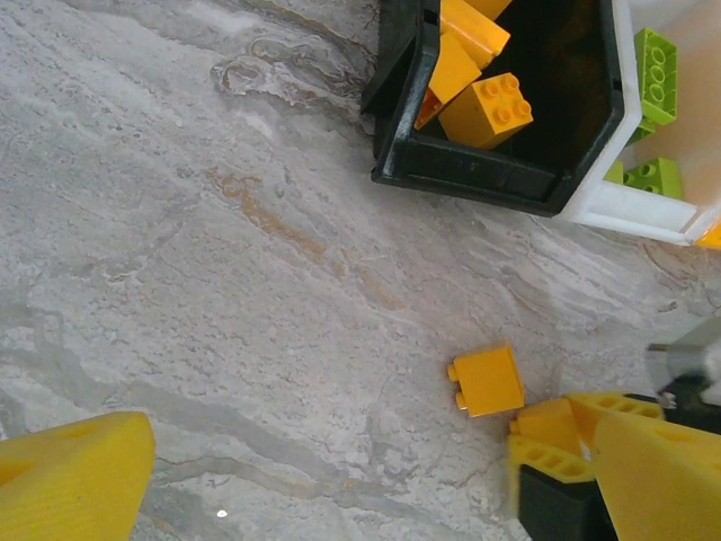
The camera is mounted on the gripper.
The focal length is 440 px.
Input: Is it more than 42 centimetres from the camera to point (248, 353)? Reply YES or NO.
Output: NO
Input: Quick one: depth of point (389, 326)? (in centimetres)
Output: around 24 centimetres
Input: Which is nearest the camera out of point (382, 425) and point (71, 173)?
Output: point (71, 173)
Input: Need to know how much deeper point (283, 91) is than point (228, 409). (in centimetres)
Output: around 4 centimetres
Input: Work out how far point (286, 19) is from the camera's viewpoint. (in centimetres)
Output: around 26 centimetres
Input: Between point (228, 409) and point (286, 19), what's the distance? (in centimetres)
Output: around 22 centimetres
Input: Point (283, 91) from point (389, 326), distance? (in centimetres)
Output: around 14 centimetres
